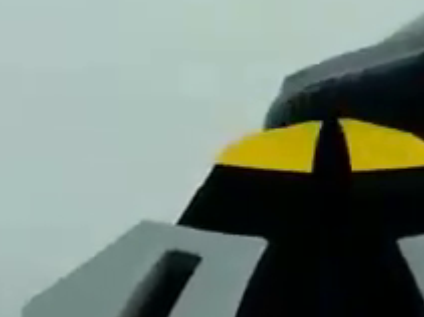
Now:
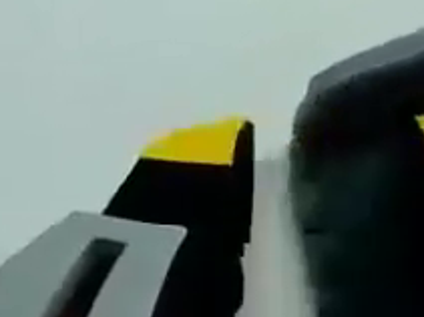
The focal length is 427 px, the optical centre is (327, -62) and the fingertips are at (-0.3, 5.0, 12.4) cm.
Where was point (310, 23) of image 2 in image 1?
[283, 31]
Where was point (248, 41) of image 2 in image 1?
[224, 48]
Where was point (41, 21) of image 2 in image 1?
[35, 28]
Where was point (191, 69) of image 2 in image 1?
[172, 76]
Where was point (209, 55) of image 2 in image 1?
[189, 62]
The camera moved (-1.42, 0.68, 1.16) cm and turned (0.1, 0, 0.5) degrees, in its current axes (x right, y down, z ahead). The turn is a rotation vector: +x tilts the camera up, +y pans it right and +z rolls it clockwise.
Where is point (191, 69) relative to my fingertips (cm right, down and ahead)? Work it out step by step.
Match in image 1: (172, 76)
Lens distortion: too large to triangulate
Estimated depth ≈ 15.9 cm
Right of the camera ≈ -5.4 cm
Down from the camera ≈ 5.3 cm
Offset = (right, down, depth) - fingertips = (-5.4, 5.3, 15.9) - (-0.3, 5.0, 12.4) = (-5.1, 0.3, 3.5) cm
Is that point where the fingertips would close? no
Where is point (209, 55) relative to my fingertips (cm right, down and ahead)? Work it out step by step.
Match in image 1: (189, 62)
Lens distortion: too large to triangulate
Estimated depth ≈ 16.8 cm
Right of the camera ≈ -4.9 cm
Down from the camera ≈ 4.9 cm
Offset = (right, down, depth) - fingertips = (-4.9, 4.9, 16.8) - (-0.3, 5.0, 12.4) = (-4.6, -0.1, 4.4) cm
Is that point where the fingertips would close? no
